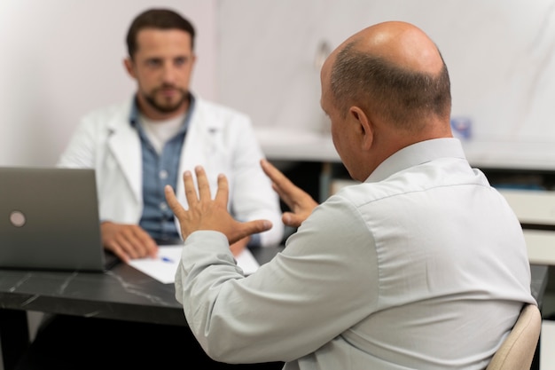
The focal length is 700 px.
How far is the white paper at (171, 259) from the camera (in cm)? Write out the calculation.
Opposite edges: (129, 264), (259, 264)
Physical size ≈ 32.1 cm
Apparent size = 259 − 129 = 130 px
Depth = focal length × physical size / apparent size = 700 × 32.1 / 130 = 172.8 cm
